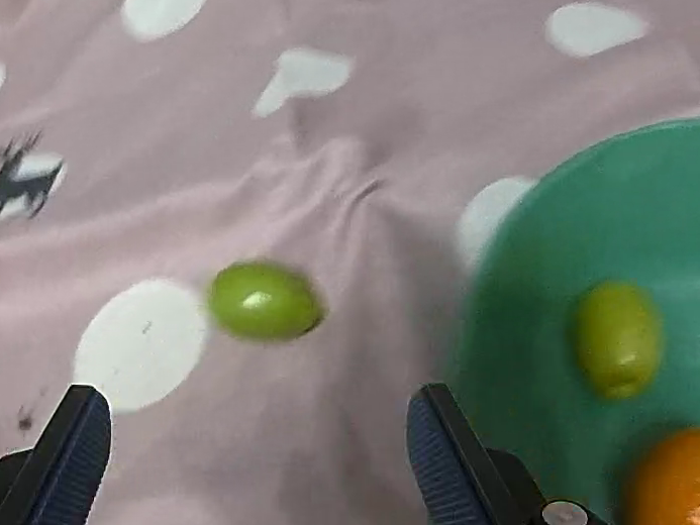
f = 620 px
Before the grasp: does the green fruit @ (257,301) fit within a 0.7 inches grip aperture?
No

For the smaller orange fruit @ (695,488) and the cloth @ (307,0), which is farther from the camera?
The cloth

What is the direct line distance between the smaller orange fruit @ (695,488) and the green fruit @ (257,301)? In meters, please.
0.173 meters

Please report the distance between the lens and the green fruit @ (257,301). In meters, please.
0.246 meters

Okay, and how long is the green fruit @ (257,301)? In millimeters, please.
45 millimeters

